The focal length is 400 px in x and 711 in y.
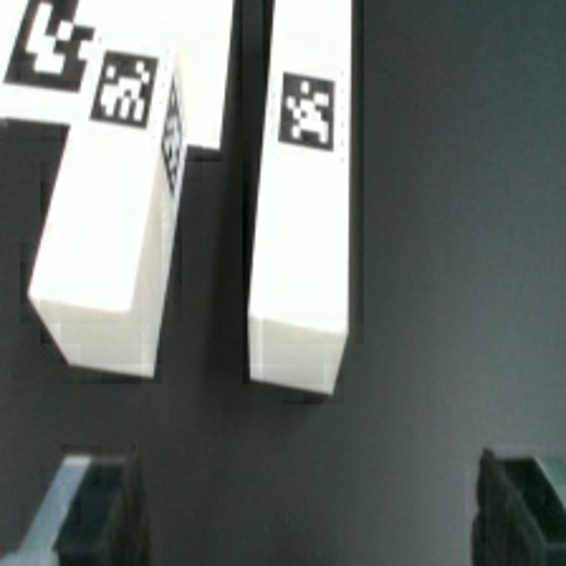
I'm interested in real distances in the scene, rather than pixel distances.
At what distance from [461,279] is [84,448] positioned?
14.6 cm

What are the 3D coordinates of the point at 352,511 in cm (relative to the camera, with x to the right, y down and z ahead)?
(2.2, 4.4, 13.5)

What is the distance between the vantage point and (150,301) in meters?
0.137

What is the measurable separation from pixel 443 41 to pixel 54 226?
0.588 feet

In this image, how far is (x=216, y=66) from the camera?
18.8cm

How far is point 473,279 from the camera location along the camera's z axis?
16.3 cm

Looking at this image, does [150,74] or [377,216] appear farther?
[377,216]

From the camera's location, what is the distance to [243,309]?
0.504 ft

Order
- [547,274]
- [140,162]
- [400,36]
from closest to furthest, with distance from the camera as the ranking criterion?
[140,162] < [547,274] < [400,36]

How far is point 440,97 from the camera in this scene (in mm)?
191

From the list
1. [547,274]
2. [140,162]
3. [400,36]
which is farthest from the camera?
[400,36]

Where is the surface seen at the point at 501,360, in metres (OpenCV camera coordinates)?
(0.082, 0.018, 0.154)

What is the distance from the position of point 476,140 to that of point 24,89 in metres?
0.204

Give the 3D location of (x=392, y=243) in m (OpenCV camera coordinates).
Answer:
(0.044, -0.008, 0.166)

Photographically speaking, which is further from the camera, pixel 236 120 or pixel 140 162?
pixel 236 120

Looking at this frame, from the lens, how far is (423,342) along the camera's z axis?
6.06 inches

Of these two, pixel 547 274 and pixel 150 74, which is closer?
pixel 150 74

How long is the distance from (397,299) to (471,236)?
3.8cm

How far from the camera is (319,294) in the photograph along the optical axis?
123 mm

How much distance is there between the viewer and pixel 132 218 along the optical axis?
0.128m

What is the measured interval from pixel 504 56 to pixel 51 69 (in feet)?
0.710

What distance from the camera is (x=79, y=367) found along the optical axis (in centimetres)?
14.3

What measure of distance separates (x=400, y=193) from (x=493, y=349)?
5.1 cm
